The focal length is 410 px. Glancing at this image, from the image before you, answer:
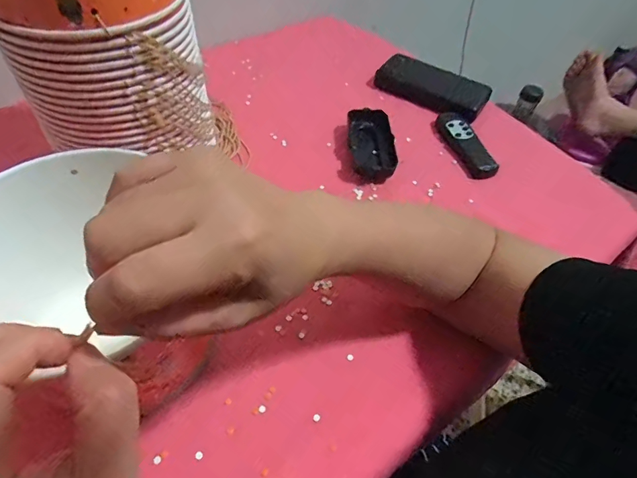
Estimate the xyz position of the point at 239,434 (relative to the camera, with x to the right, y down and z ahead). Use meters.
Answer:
(-0.059, 0.146, 0.308)

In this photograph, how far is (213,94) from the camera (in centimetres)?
57.9

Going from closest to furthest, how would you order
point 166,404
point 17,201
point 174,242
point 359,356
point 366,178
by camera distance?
point 174,242, point 17,201, point 166,404, point 359,356, point 366,178

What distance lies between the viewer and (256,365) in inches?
13.43

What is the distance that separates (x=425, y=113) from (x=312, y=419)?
1.425ft

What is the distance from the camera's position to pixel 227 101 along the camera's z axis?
22.37 inches

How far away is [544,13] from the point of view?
0.258 m

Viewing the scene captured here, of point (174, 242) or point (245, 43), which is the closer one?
point (174, 242)

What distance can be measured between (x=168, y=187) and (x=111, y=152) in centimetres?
16.9

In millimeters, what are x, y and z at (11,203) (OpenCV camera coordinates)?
(-201, -24, 270)

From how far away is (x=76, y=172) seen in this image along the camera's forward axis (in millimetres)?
297

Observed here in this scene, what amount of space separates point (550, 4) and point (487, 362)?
0.256 metres

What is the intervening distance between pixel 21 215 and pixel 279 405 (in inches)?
8.95

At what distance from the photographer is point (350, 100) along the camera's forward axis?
57.7 centimetres

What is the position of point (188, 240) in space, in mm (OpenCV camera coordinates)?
(-45, 1, 143)

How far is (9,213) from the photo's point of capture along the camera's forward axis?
10.63 inches

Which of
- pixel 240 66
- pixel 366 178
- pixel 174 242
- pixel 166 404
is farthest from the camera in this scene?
pixel 240 66

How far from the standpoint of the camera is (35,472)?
0.136m

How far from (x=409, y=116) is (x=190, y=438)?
1.528 feet

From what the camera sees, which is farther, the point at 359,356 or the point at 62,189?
the point at 359,356

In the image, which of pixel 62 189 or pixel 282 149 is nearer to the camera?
pixel 62 189

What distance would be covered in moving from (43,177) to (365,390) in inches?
11.29

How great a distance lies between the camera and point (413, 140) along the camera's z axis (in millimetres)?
540
